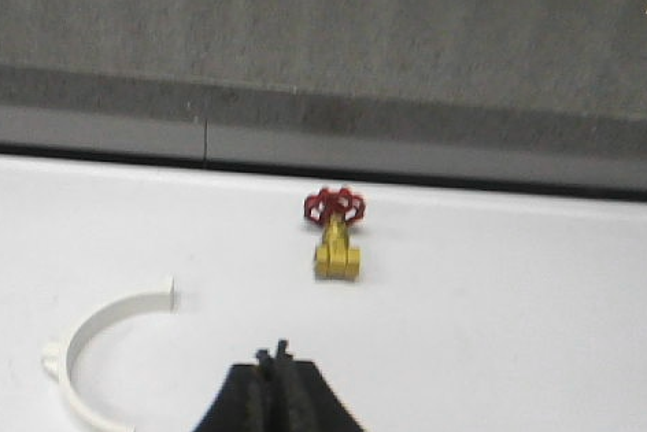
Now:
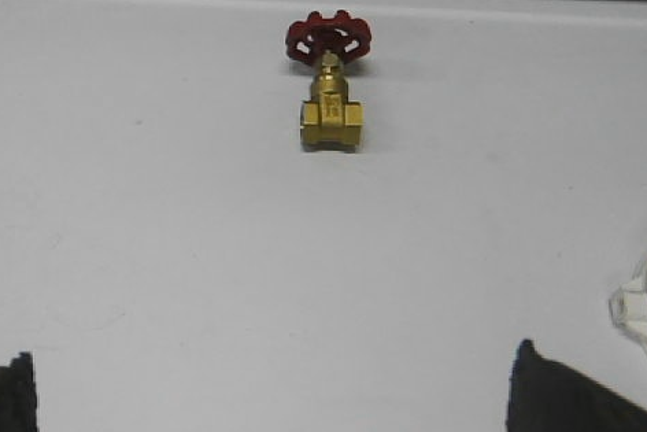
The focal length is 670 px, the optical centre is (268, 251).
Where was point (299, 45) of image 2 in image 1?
[312, 212]
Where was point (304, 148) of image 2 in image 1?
[316, 279]
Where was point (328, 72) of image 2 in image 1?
[334, 226]
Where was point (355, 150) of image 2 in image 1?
[354, 281]
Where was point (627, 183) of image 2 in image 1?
[564, 316]
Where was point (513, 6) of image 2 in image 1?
[470, 197]
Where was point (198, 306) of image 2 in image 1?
hidden
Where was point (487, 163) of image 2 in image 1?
[456, 298]
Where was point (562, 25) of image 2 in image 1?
[507, 211]
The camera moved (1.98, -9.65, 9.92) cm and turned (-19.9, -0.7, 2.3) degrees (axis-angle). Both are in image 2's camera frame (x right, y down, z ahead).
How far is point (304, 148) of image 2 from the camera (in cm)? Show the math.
Match in image 1: (316, 279)
Lens distortion: small
Without the rotation = (316, 279) rotated by (19.9, 0.7, -2.3) degrees = (323, 37)
Shift in y = 37 - 148 = -111 px
Pixels from centre = 37 - 251 = -214 px
Depth = (focal length · move down - pixels from centre · move ahead) / shift = (670 · (-9.65) - (-214) · 9.92) / (-111) = (-6465.5 - (-2122.88)) / (-111) = -4342.62 / (-111) = 39.1 cm
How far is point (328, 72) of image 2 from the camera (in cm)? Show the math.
Match in image 1: (334, 226)
Lens distortion: small
Without the rotation = (334, 226) rotated by (19.9, 0.7, -2.3) degrees = (342, -23)
Shift in y = -23 - 72 = -95 px
Pixels from centre = -23 - 251 = -274 px
Depth = (focal length · move down - pixels from centre · move ahead) / shift = (670 · (-9.65) - (-274) · 9.92) / (-95) = (-6465.5 - (-2718.08)) / (-95) = -3747.42 / (-95) = 39.4 cm
